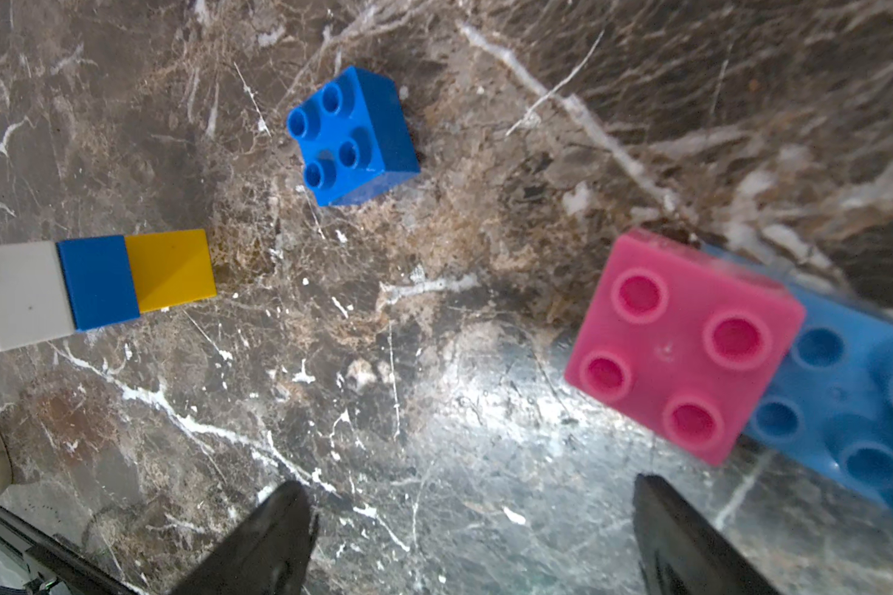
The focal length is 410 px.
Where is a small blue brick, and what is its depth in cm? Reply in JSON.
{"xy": [94, 261], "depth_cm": 15.5}
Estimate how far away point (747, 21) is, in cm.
9.4
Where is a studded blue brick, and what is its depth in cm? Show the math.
Position in the image: (349, 129)
Opposite edges: (302, 152), (404, 119)
Span in pixels = sqrt((404 - 302)^2 + (152 - 119)^2) = 107 px
True span ≈ 3.6 cm
Distance = focal length * true span / span in pixels = 410 * 3.6 / 107 = 13.8 cm
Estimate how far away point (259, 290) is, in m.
0.19
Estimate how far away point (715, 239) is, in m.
0.10
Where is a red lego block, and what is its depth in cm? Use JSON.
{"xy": [690, 326], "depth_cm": 7.3}
